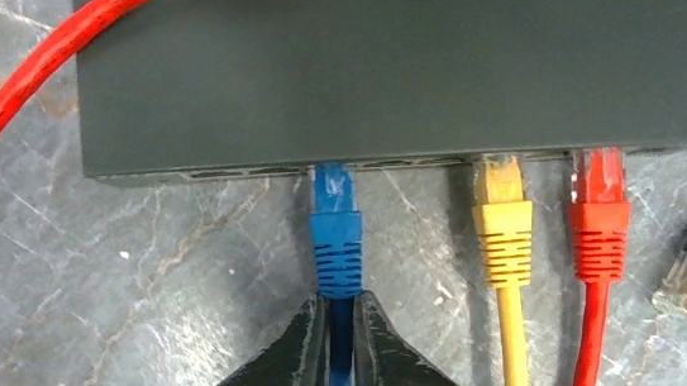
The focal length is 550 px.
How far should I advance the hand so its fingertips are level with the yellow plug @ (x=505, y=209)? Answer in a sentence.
Looking down the gripper's axis, the fingertips are behind the yellow plug @ (x=505, y=209) by 1.3 cm.
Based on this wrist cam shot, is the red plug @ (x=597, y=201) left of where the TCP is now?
No
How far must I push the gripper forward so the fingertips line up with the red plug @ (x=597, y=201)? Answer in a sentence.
Moving straight along its axis, the tool tip reaches the level of the red plug @ (x=597, y=201) after 1.8 cm.
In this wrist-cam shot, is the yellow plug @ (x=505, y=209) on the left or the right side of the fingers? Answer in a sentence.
Measured against the claw, the yellow plug @ (x=505, y=209) lies right.
